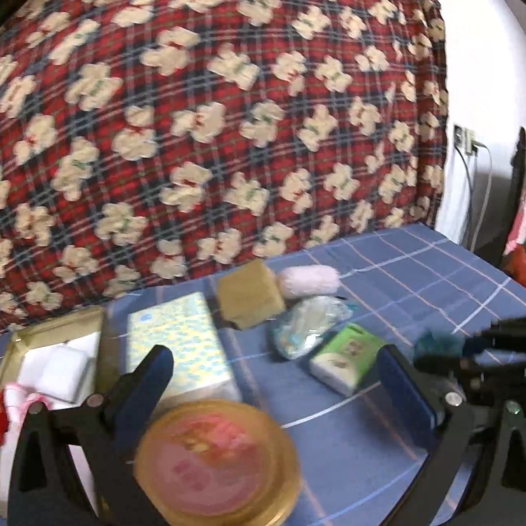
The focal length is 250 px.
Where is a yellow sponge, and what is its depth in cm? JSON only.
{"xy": [248, 294], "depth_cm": 27.1}
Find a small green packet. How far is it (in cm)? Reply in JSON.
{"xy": [349, 355], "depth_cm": 22.3}
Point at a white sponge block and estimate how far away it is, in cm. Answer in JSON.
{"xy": [73, 364], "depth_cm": 17.0}
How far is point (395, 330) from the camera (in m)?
0.278
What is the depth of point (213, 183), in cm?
33.9
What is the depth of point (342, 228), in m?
0.495
